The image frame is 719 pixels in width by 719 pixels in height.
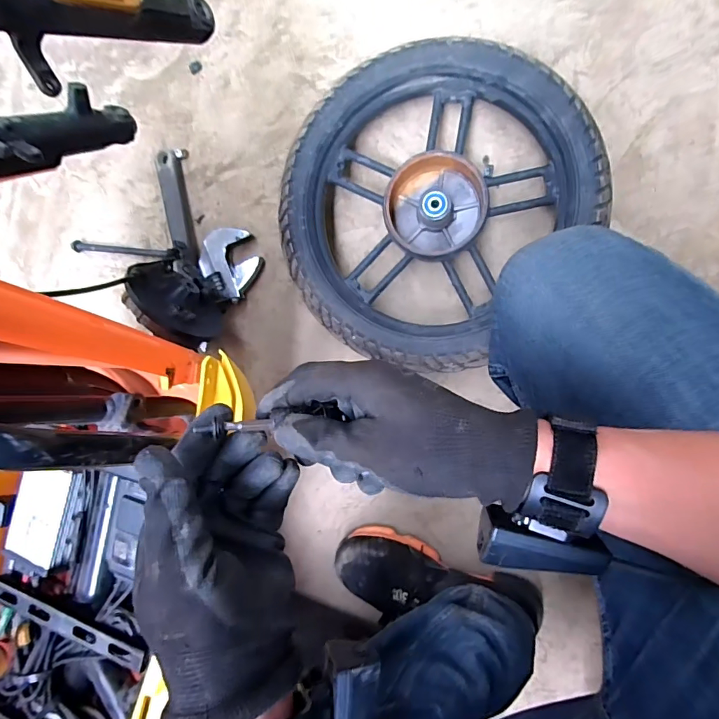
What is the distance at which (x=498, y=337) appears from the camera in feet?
1.155

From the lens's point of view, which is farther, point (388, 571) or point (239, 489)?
point (388, 571)

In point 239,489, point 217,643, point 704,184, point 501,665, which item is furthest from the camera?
point 704,184

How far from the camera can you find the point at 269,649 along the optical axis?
226 mm

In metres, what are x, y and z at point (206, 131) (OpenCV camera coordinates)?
(-0.215, -0.321, 0.648)

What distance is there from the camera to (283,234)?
55.8 centimetres

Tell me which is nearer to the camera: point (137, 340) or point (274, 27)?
point (137, 340)

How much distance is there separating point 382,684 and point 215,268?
534 mm

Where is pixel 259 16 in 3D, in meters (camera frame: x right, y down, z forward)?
(-0.137, -0.470, 0.631)

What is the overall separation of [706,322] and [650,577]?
161mm

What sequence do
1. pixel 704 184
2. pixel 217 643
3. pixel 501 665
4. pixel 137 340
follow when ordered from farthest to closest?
pixel 704 184 → pixel 501 665 → pixel 137 340 → pixel 217 643

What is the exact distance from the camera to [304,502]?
63.7 cm

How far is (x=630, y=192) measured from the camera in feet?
1.794

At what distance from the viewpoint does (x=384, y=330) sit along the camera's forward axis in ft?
1.744

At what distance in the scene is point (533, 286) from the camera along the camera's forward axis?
30.7 centimetres

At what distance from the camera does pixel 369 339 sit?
1.759ft

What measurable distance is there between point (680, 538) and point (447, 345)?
33.9 cm

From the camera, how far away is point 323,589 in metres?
0.622

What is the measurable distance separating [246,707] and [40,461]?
145mm

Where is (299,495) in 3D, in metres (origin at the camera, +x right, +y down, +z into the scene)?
(-0.086, 0.196, 0.638)

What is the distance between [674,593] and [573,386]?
0.135 meters

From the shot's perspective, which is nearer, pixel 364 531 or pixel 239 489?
pixel 239 489

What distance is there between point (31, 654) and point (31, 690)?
0.033 metres
